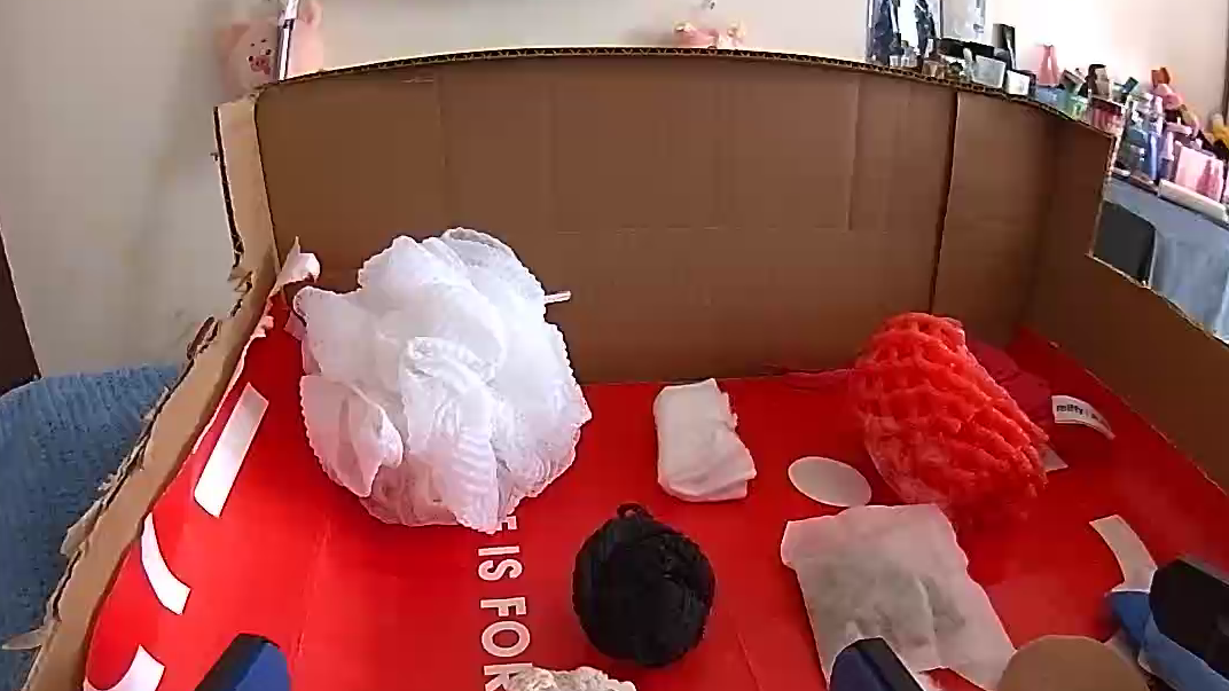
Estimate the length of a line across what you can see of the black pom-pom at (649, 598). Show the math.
Actual span ≈ 3.7 cm
Edges: (578, 551), (703, 635)
Span in the image = √((703 - 578)² + (635 - 551)²) = 151 px
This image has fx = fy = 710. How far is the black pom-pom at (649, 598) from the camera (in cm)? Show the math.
Distance = focal length × actual span / span in the image = 710 × 3.7 / 151 = 17.4 cm
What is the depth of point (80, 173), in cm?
104.8
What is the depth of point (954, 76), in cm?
106.6
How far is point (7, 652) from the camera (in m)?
0.17
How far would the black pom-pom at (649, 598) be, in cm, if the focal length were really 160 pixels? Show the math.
Distance = focal length × actual span / span in the image = 160 × 3.7 / 151 = 3.9 cm
